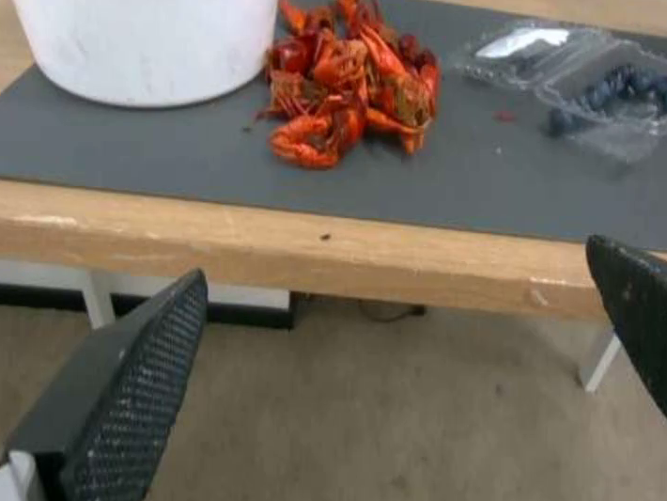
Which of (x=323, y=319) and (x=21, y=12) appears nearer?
(x=21, y=12)

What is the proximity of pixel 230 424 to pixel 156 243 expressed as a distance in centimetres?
85.0

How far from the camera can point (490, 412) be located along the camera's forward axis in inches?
44.15

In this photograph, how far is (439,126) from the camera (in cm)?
36.1

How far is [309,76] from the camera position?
0.37 meters

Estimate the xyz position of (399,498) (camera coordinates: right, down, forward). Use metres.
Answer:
(0.141, 0.389, 0.962)

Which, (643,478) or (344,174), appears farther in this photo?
(643,478)

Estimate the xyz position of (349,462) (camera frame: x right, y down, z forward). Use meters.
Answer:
(0.036, 0.345, 1.000)

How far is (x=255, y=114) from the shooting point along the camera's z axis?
34.3cm

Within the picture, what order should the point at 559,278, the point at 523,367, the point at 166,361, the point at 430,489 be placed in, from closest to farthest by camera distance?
the point at 166,361
the point at 559,278
the point at 430,489
the point at 523,367

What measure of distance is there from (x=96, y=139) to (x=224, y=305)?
36.12 inches

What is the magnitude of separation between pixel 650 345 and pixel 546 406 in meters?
1.20

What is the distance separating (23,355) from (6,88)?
0.98m

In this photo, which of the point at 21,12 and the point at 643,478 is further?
the point at 643,478

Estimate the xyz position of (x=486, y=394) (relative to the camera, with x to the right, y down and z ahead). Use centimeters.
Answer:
(39.0, 27.5, 115.3)

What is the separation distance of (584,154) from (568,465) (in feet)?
2.92

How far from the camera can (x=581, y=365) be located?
4.086 feet

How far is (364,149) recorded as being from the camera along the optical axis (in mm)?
324

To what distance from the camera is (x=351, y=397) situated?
1110 millimetres

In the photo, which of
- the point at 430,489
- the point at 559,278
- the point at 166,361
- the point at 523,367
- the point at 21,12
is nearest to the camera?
the point at 166,361

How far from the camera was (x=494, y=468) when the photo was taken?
40.44 inches

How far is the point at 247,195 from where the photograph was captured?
0.28 meters

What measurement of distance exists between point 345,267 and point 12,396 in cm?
111.8
